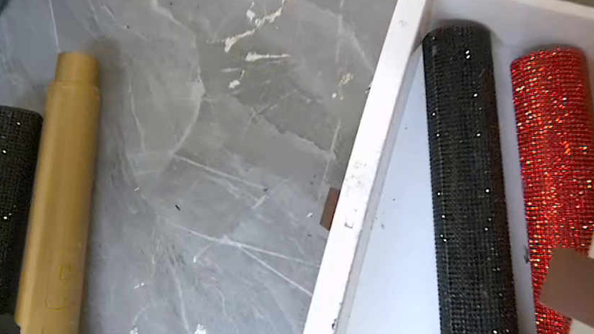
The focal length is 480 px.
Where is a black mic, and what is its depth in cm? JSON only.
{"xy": [468, 197], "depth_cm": 24.3}
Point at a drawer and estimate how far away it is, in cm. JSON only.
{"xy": [372, 124], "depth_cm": 21.3}
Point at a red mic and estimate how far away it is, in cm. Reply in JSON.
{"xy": [557, 160], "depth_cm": 23.8}
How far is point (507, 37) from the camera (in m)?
0.271
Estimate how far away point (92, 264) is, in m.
0.318
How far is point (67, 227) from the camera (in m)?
0.294
